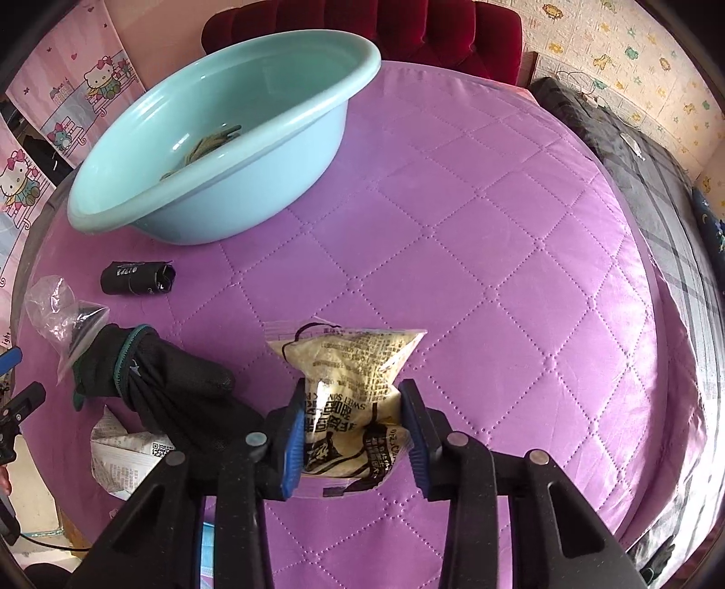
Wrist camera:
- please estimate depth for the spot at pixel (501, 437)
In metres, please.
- 0.129 m
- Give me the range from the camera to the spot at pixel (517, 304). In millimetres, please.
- 153 mm
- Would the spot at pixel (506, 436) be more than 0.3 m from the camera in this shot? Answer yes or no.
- no
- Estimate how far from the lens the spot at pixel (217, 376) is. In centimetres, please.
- 13.0 cm
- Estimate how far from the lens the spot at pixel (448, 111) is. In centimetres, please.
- 22.8 cm
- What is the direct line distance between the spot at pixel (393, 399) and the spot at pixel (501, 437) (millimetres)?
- 78 mm
